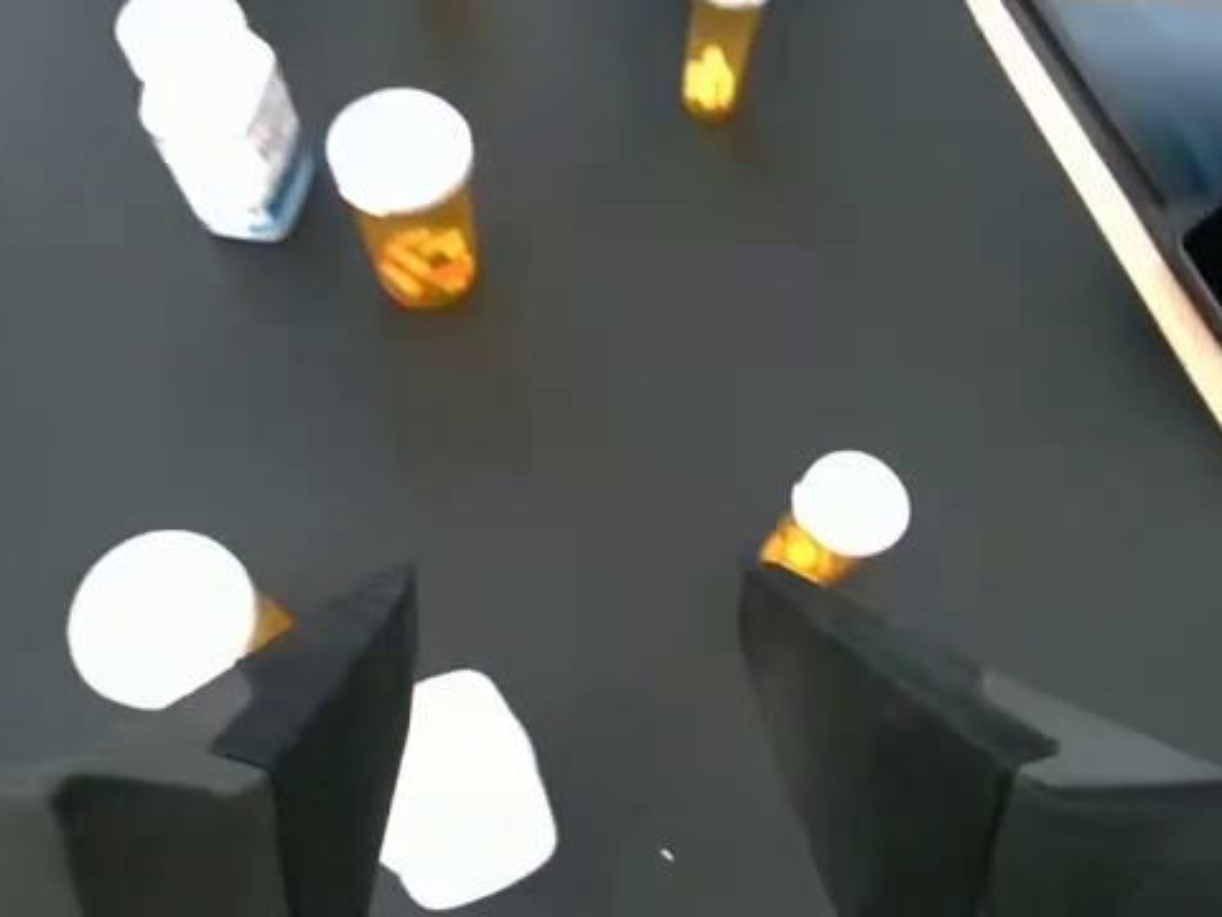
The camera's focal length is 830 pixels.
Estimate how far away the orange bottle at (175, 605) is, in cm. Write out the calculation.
True span ≈ 4.7 cm
Endpoints: (77, 671), (240, 562)
Span in the image = √((240 - 77)² + (671 - 562)²) = 196 px
Distance = focal length × true span / span in the image = 830 × 4.7 / 196 = 19.9 cm
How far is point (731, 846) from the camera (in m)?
0.239
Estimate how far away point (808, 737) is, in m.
0.086
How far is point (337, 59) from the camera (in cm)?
37.7
